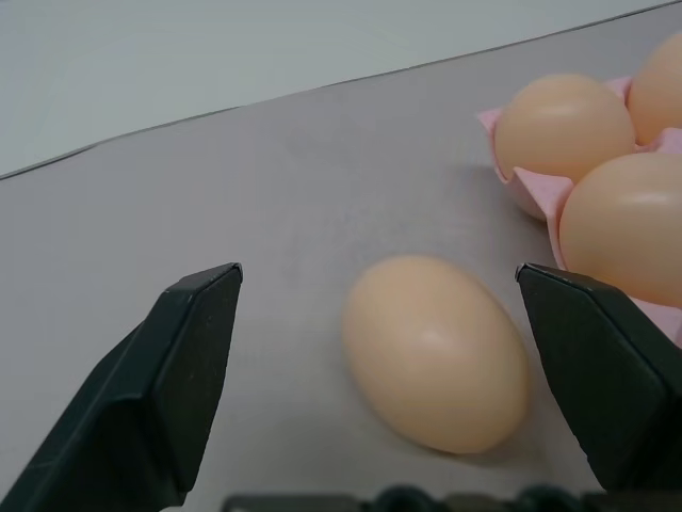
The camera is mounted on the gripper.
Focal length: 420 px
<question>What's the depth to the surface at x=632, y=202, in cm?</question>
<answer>9</answer>
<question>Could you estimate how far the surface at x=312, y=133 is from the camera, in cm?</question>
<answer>20</answer>
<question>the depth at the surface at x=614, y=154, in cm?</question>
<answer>12</answer>
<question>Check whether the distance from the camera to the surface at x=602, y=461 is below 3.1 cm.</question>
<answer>No</answer>
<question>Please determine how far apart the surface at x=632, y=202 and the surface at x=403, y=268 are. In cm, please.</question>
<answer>5</answer>
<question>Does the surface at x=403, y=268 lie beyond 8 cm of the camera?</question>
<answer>Yes</answer>
